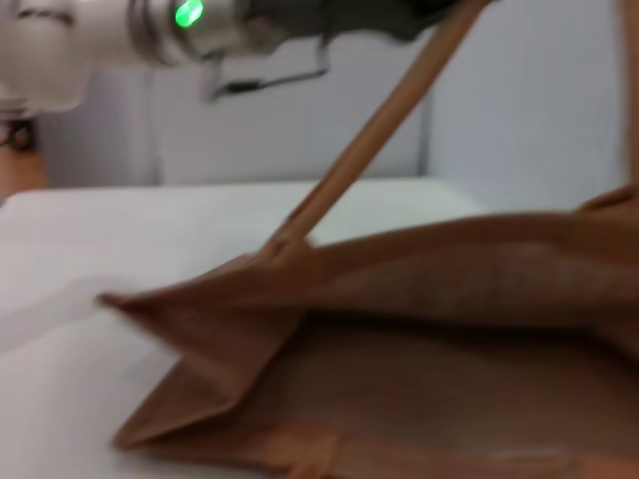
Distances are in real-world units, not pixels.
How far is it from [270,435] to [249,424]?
0.65 inches

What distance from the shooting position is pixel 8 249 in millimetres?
604

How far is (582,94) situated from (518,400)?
14.62 inches

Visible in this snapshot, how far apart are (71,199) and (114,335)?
363mm

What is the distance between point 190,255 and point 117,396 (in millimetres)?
232

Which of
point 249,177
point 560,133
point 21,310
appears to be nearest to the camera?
point 21,310

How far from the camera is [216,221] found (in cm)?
70.6

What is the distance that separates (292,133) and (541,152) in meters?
0.354

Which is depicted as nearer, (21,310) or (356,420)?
(356,420)

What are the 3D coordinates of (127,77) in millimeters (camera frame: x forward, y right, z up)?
(796, -260, 214)

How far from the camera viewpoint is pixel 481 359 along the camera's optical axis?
42.2 centimetres

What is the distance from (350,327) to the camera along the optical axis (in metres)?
0.458

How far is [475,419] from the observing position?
36.1 cm

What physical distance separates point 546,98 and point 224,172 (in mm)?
441

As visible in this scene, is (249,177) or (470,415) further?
(249,177)

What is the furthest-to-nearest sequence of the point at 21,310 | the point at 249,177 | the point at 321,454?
the point at 249,177, the point at 21,310, the point at 321,454

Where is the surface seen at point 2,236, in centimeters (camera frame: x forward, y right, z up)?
(63.7, -33.8, 0.5)

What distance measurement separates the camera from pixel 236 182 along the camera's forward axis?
0.878 metres

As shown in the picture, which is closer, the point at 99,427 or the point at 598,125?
the point at 99,427

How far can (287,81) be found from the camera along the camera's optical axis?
84.1cm

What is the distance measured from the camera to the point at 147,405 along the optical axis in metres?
0.366

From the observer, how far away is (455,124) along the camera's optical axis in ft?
2.797

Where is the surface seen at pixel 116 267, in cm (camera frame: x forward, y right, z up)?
(57.2, -19.7, -2.5)
